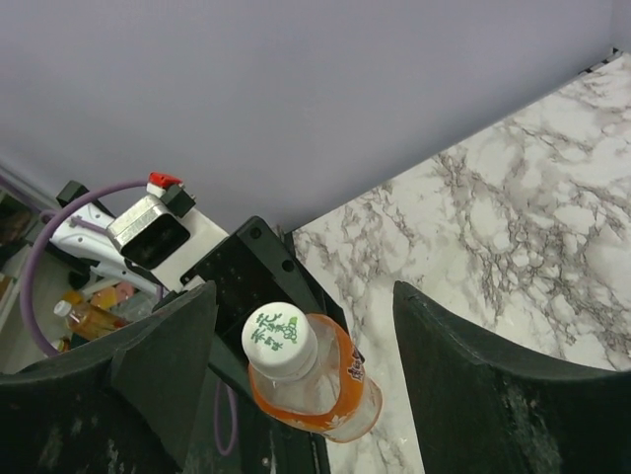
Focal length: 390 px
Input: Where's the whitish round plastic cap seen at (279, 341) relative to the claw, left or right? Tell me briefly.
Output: Measured against the claw, the whitish round plastic cap seen at (279, 341) lies left.
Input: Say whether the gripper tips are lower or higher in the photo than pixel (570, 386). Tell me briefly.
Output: The gripper tips are higher in the photo.
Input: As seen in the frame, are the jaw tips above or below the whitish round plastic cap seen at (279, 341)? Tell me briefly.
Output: In the frame, the jaw tips are above the whitish round plastic cap seen at (279, 341).
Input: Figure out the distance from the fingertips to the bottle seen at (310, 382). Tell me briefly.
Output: The distance separating the bottle seen at (310, 382) from the fingertips is 6.2 centimeters.
